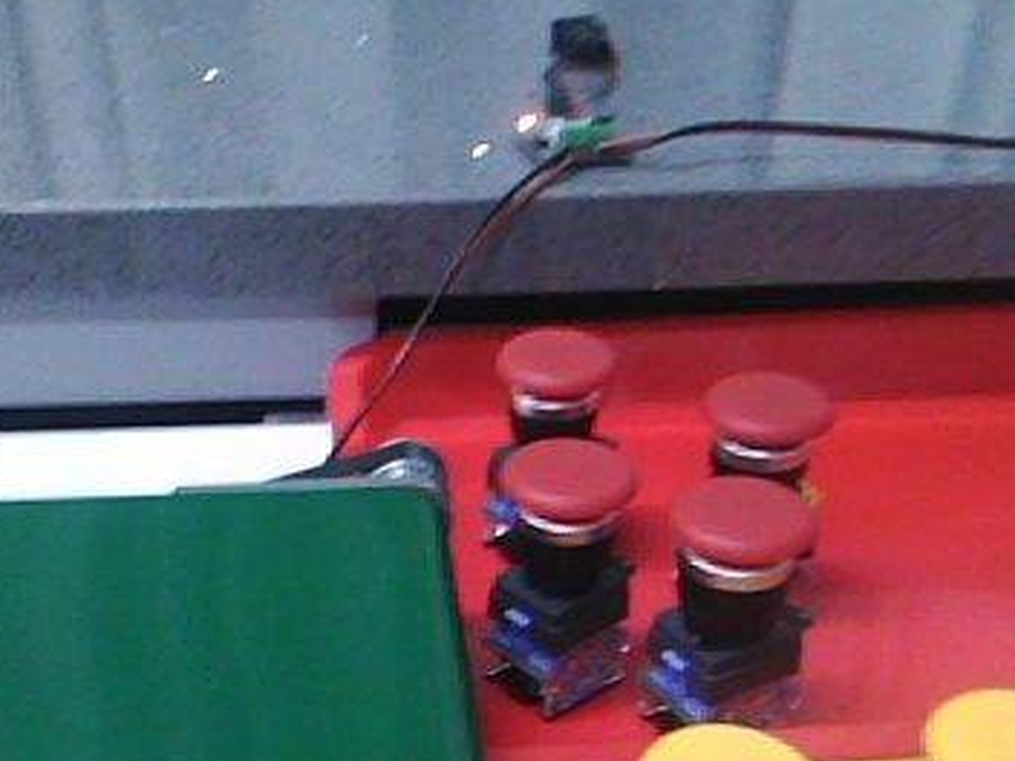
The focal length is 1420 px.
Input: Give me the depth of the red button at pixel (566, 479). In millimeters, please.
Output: 392 millimeters
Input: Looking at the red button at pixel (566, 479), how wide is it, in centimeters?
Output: 3.7 centimeters
